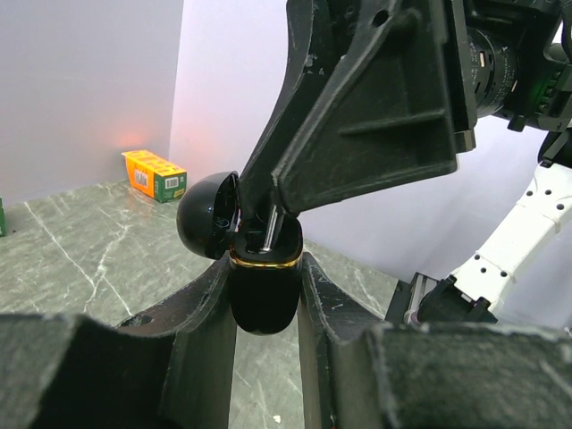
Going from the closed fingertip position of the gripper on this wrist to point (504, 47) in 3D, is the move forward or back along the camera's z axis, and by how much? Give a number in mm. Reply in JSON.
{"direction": "forward", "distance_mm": 55}

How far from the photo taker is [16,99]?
608mm

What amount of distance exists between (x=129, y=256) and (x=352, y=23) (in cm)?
55.9

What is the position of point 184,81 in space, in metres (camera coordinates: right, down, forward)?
(-0.253, -0.341, 0.879)

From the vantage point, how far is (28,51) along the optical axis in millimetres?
592

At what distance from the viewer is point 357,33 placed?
135 mm

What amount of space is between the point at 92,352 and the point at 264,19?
0.829 m

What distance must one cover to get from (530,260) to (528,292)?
0.327 m

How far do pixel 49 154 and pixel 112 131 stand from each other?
146 millimetres

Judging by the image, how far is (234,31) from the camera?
2.551 feet

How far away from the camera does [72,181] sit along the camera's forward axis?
0.767 m

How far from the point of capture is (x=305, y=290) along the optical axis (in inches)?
4.10

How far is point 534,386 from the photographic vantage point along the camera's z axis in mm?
31

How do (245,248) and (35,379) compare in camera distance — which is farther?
(245,248)

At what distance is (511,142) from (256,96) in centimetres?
52.3

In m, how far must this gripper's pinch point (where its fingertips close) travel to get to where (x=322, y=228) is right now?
0.692

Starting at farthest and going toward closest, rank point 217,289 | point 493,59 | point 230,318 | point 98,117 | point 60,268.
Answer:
1. point 98,117
2. point 60,268
3. point 493,59
4. point 217,289
5. point 230,318

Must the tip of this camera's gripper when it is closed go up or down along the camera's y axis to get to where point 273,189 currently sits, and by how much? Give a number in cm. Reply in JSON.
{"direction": "up", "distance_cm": 2.7}

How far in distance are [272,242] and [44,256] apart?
58.5 cm

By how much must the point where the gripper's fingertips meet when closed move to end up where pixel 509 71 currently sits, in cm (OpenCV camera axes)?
(14.2, -10.6, 6.0)

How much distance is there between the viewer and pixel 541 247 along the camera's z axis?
41.9cm

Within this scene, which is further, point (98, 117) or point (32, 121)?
point (98, 117)

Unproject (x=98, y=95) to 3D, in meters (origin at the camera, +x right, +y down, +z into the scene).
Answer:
(-0.394, -0.257, 0.734)

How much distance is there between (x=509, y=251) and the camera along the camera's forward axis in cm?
42.3

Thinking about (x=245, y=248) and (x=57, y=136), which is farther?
(x=57, y=136)

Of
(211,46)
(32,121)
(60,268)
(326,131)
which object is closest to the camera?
(326,131)

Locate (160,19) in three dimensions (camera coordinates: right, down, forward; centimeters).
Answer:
(-28.0, -44.4, 77.9)
